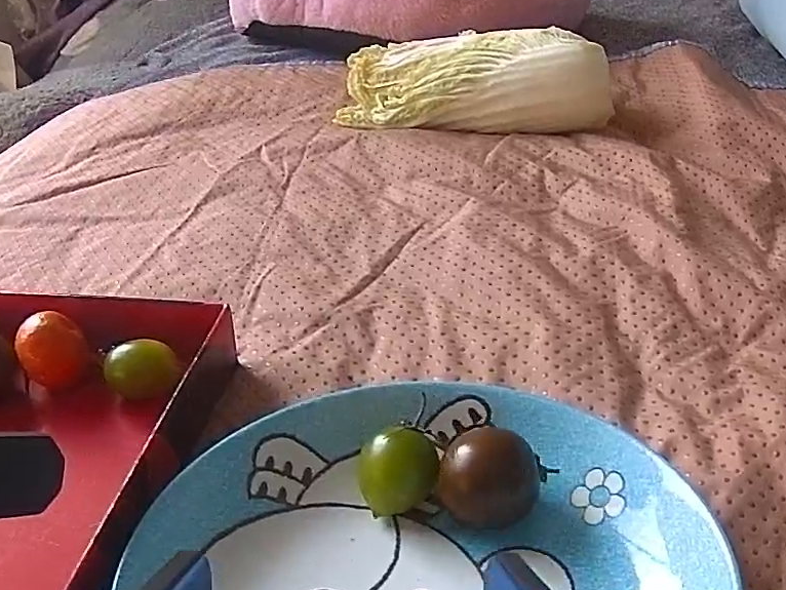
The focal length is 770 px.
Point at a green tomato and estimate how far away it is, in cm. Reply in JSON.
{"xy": [399, 471], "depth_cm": 28.2}
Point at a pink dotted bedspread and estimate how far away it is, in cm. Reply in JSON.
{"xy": [556, 240], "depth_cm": 40.6}
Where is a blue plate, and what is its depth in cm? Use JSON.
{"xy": [690, 527], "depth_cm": 24.2}
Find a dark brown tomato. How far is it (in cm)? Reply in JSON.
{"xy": [489, 478], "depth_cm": 26.9}
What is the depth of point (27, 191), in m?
0.537
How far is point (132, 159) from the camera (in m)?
0.556
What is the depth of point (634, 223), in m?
0.409
